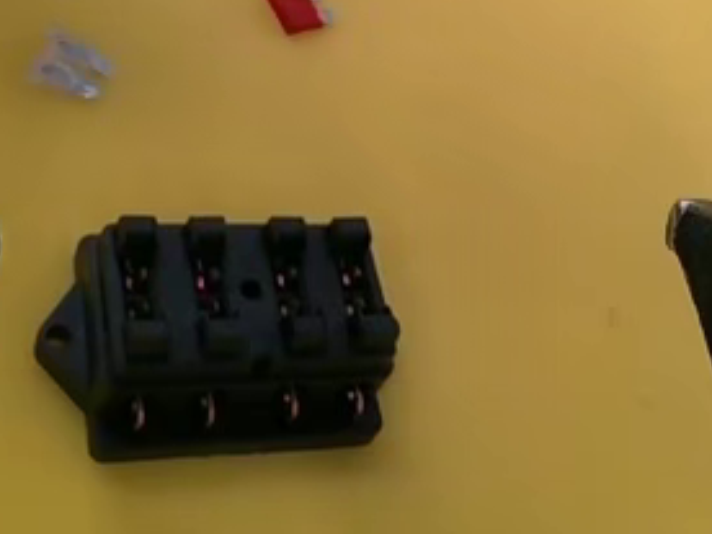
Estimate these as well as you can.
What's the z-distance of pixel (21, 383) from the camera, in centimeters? I'd say 21 cm.
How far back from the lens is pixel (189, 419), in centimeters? 21 cm from the camera.
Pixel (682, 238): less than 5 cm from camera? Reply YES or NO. NO
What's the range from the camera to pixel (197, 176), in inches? Roughly 10 in.
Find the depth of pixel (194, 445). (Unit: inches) Maybe 8 in.
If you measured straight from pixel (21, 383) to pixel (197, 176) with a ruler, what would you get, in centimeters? Estimated: 7 cm.
